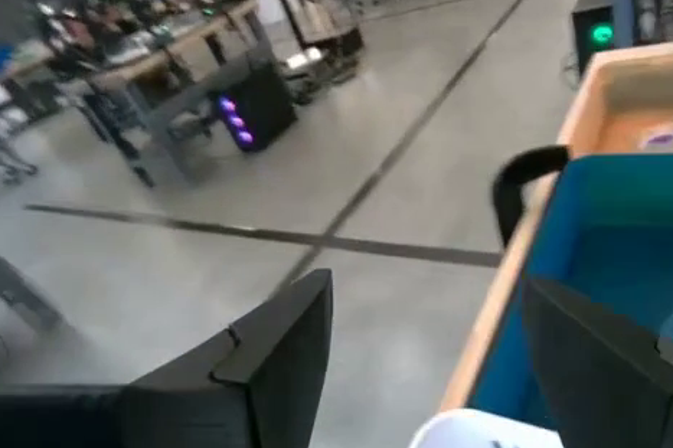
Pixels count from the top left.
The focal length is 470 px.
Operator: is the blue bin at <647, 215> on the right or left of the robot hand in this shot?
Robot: right
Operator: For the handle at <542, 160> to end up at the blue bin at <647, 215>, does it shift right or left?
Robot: right
